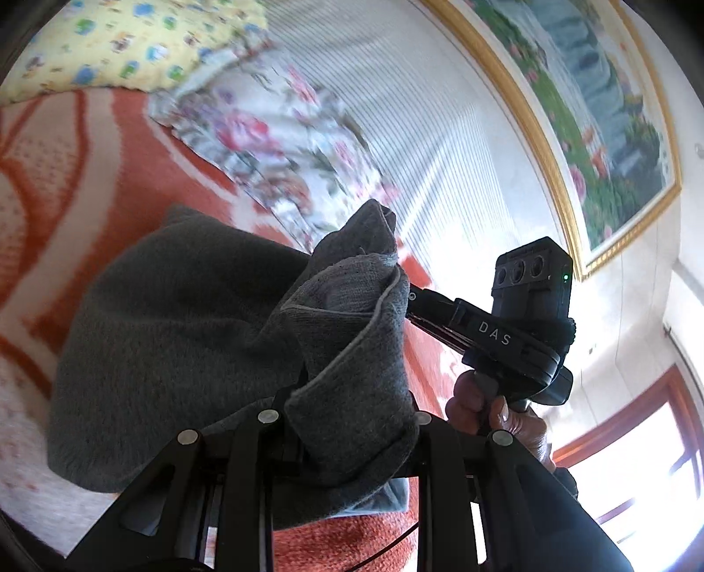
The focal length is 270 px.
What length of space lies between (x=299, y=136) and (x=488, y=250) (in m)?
0.577

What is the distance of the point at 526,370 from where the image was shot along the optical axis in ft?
0.427

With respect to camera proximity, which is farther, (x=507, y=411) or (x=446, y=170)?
(x=446, y=170)

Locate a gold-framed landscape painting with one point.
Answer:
[594,115]

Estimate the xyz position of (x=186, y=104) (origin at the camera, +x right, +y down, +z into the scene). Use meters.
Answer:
(-0.237, -0.286, 0.276)

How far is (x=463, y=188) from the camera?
1.857 ft

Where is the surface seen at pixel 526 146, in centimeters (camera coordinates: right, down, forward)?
(60.9, -50.6, 66.7)

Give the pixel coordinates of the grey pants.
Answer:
[185, 335]

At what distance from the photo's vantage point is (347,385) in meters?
0.074

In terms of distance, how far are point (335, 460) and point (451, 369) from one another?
674 mm

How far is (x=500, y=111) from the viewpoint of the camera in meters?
0.603

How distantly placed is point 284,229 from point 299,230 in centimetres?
3.4

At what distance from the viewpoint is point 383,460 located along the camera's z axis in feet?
0.242

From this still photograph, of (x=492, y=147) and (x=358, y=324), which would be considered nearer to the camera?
(x=358, y=324)

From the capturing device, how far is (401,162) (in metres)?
0.532

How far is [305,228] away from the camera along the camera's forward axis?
42.8 centimetres

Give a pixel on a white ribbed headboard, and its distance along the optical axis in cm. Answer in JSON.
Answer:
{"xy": [418, 110], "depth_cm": 44.9}

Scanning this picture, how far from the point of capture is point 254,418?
77mm

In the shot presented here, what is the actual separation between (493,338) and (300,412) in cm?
11.3

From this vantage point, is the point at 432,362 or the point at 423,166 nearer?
the point at 423,166
